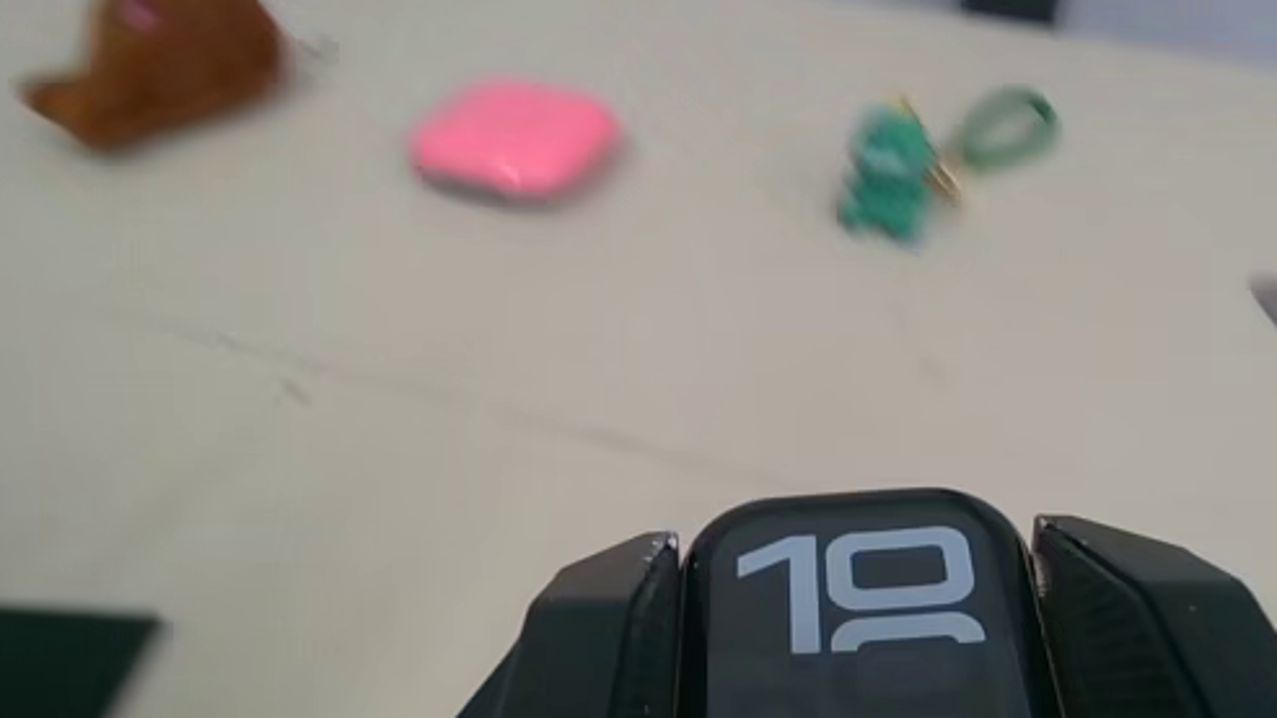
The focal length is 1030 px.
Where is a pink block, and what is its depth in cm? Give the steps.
Pixel: (514, 138)
Opposite edges: (423, 121), (611, 161)
Span in pixels = sqrt((611 - 423)^2 + (161 - 121)^2) = 192 px
Real span: about 8.0 cm
Distance from the camera = focal length * real span / span in pixels = 1030 * 8.0 / 192 = 42.9 cm
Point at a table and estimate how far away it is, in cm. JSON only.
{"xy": [314, 428], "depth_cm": 32.9}
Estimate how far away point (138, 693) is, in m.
0.256
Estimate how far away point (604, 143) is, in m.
0.454
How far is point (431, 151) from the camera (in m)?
0.429
